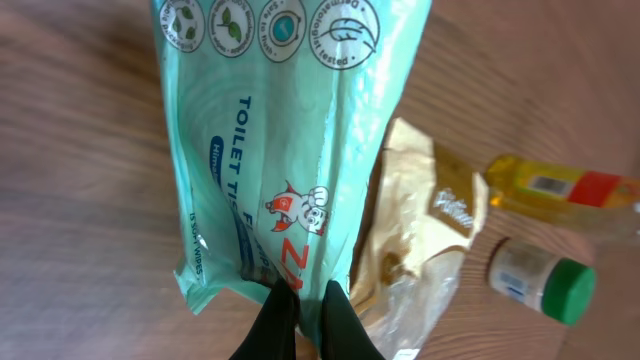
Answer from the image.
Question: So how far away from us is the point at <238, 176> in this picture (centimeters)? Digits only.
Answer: 9.6

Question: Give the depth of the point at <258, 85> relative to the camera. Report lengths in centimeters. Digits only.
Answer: 8.9

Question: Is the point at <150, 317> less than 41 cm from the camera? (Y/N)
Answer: Y

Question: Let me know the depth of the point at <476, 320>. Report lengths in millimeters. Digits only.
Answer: 401

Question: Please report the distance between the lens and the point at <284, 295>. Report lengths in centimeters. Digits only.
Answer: 8.0

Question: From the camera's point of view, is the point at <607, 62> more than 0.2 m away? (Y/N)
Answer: Y

